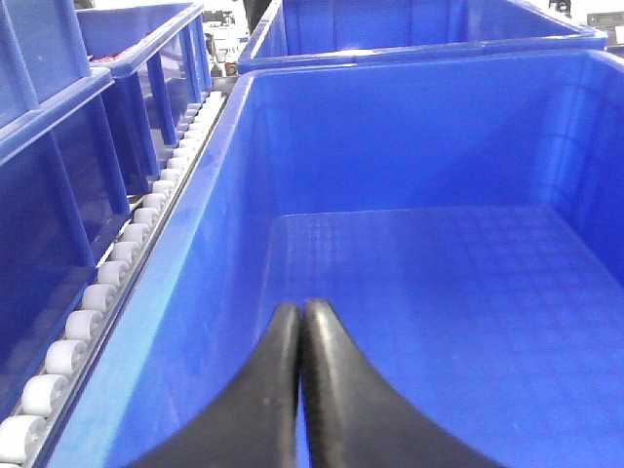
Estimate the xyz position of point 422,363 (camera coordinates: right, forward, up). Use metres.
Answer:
(0.087, 0.348, -0.108)

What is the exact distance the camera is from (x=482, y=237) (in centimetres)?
47.4

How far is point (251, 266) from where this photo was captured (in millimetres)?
375

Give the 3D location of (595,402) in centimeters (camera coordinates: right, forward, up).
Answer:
(18.8, 31.1, -12.1)

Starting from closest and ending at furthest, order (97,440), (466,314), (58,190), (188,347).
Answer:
(97,440) < (188,347) < (466,314) < (58,190)

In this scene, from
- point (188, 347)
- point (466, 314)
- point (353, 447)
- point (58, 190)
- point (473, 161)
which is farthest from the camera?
point (473, 161)

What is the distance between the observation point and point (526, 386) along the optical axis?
32.5 cm

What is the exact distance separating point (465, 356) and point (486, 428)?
0.058 metres

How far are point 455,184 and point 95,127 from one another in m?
0.381

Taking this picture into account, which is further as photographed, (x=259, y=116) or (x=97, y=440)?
(x=259, y=116)

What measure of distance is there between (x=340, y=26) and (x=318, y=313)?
0.857 metres

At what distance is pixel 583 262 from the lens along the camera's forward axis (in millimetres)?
427

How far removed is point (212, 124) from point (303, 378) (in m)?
0.789

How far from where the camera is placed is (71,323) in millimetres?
430

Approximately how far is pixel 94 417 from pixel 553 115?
1.500 feet

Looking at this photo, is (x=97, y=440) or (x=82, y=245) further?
(x=82, y=245)

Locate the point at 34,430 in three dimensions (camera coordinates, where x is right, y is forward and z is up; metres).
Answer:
(-0.197, 0.357, -0.161)

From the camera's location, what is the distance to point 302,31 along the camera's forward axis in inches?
34.88

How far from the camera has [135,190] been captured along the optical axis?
0.600 metres

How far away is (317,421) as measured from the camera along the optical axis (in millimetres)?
76

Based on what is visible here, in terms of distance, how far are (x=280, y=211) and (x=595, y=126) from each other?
306 mm

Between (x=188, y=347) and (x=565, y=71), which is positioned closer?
(x=188, y=347)

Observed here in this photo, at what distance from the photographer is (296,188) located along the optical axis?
0.512 metres
